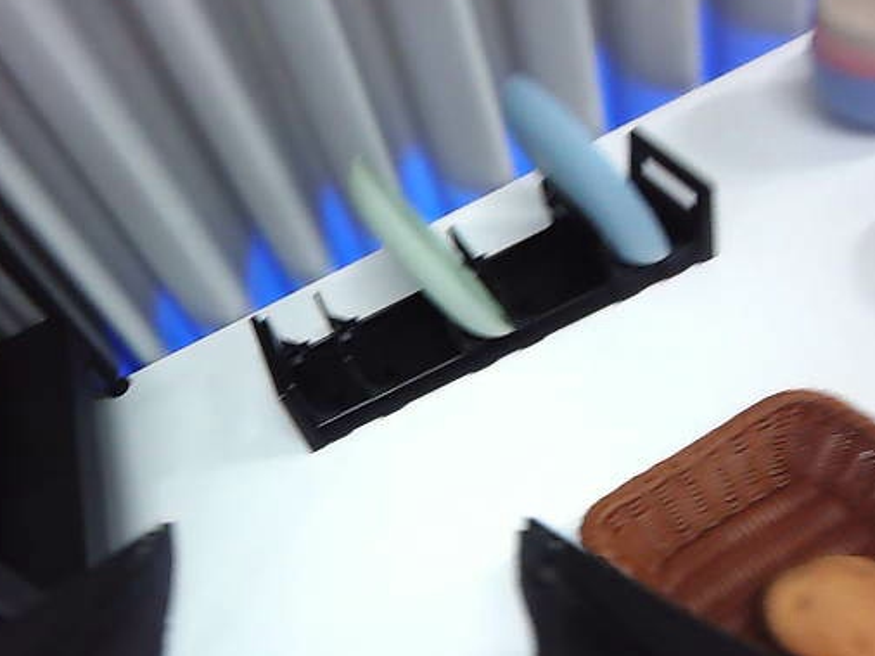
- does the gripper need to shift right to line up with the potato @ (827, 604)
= Yes
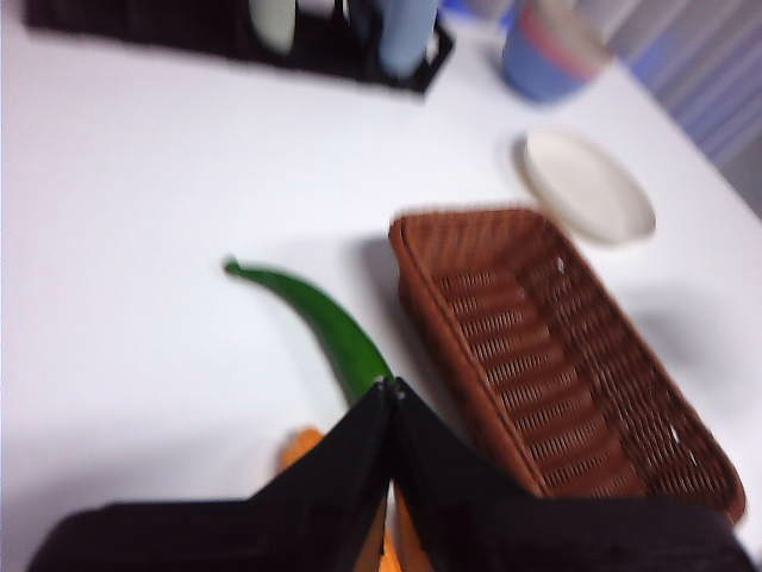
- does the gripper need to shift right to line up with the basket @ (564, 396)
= Yes
